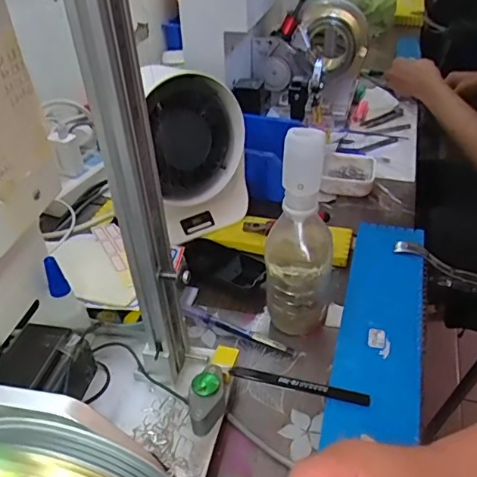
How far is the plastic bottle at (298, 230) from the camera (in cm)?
48.4
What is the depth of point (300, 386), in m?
0.454
